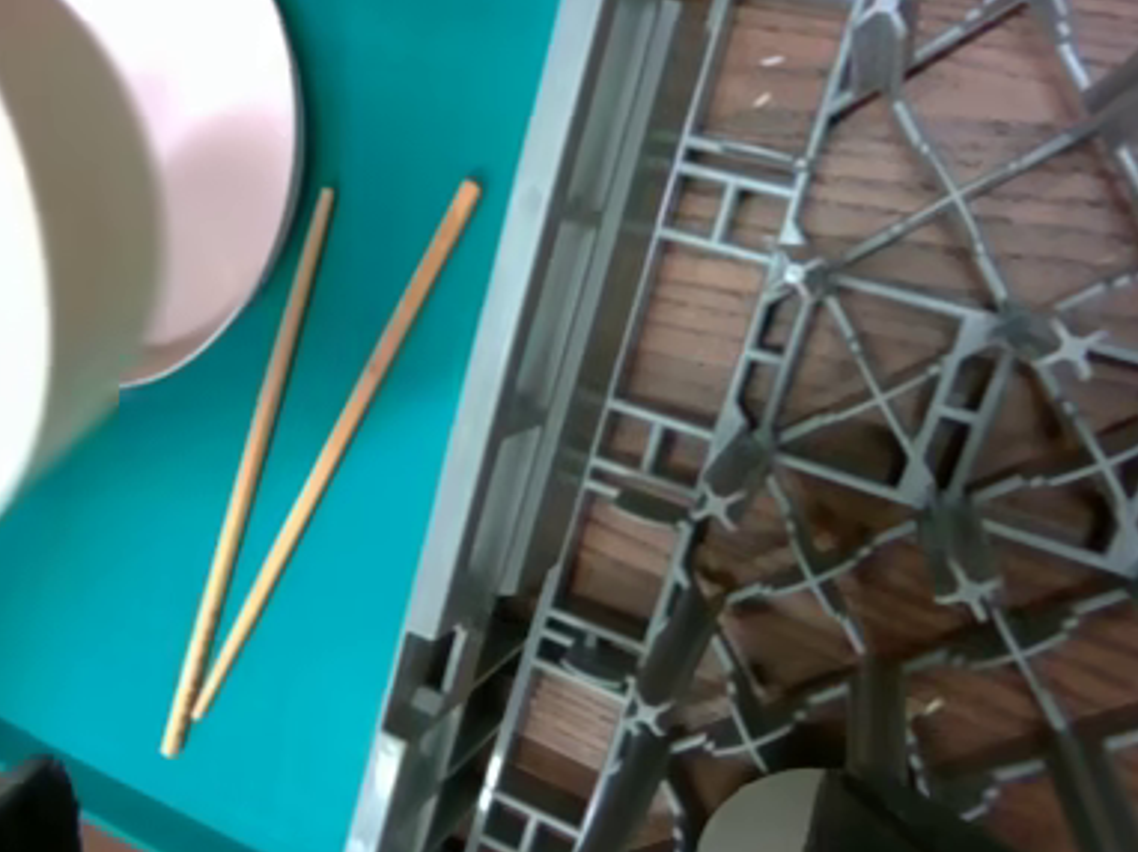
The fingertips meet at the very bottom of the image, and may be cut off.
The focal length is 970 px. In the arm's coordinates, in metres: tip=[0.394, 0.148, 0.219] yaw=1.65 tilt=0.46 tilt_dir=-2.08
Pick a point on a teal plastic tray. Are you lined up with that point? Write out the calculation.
Teal plastic tray: pixel (19, 639)
Going straight down, the gripper lands at: (720, 463)
Gap right in the picture ~ -0.309 m
Gap up in the picture ~ -0.108 m
Picture right, in the arm's axes = (cos(yaw), sin(yaw)) = (cos(1.65), sin(1.65)) = (-0.079, 0.997)
Picture up, in the arm's axes = (-sin(yaw), cos(yaw)) = (-0.997, -0.079)
Move = gap right * picture right + gap up * picture up = -0.309 * (-0.079, 0.997) + (-0.108) * (-0.997, -0.079) = (0.132, -0.300) m
Target = tip + move = (0.394, 0.148) + (0.132, -0.300) = (0.526, -0.152) m
Length of the move = sqrt(0.132**2 + (-0.300)**2) = 0.328 m
Lined up (within 0.02 m)? 0.328 >= 0.02, so no
